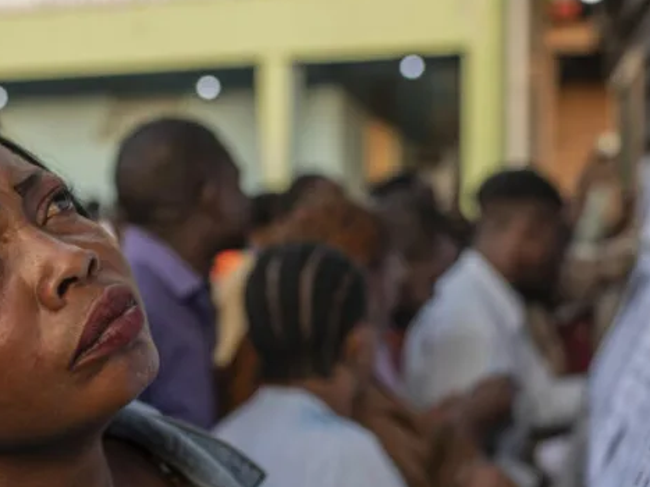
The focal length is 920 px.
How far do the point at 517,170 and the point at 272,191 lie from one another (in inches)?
87.6

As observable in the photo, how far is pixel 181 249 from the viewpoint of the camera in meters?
2.71

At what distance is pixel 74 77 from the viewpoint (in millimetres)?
10070

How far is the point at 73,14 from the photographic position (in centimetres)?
962

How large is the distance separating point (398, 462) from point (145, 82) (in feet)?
29.6

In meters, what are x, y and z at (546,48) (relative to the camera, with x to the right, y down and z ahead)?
(2.14, -1.90, 9.18)

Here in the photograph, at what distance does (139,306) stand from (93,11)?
9082 mm

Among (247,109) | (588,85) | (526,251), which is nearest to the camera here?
(526,251)

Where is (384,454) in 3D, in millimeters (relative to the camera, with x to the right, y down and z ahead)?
(134, 476, 2092)

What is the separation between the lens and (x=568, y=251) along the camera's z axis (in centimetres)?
506

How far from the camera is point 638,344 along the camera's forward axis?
1.89m

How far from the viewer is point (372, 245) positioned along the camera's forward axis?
2.93 m

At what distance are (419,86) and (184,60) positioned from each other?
12.0ft

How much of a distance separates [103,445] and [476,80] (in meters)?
7.61

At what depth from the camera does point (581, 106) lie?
497 inches

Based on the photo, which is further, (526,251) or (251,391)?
(526,251)

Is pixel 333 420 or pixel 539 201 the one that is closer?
pixel 333 420

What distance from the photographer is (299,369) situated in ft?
6.84

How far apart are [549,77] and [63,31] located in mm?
5024

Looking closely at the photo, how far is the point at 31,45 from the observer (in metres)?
9.76

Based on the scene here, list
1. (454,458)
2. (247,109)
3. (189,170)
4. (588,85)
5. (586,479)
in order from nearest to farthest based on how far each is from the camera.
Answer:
(586,479) < (454,458) < (189,170) < (247,109) < (588,85)

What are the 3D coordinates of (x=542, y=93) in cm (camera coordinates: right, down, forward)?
(200, -138, 873)

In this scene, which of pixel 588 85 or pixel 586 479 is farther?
pixel 588 85
